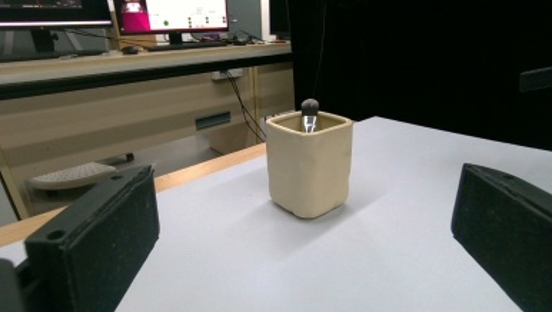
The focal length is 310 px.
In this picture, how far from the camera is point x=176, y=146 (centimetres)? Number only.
234
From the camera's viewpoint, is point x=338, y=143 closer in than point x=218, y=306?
No.
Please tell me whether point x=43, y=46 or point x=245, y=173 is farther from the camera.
point x=43, y=46
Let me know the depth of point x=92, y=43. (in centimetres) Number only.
177
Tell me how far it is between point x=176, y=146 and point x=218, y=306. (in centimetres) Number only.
222
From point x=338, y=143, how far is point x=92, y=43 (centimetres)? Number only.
193
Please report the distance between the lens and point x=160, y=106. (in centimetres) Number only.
143
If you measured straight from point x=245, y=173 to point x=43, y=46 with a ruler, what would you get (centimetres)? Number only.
157
